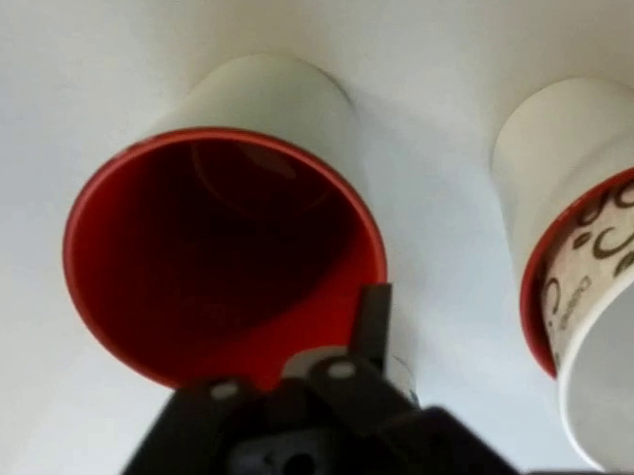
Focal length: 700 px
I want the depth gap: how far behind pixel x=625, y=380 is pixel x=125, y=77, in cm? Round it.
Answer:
Pixel x=125, y=77 sits 10 cm further back.
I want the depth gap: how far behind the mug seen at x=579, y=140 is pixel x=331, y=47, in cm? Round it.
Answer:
Pixel x=331, y=47 sits 6 cm further back.
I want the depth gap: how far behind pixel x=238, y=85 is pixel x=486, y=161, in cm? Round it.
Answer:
Pixel x=486, y=161 sits 6 cm further back.
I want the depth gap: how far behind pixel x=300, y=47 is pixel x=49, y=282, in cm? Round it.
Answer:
Pixel x=49, y=282 sits 6 cm further back.
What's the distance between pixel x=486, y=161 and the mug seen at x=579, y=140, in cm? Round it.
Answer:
The distance is about 8 cm.
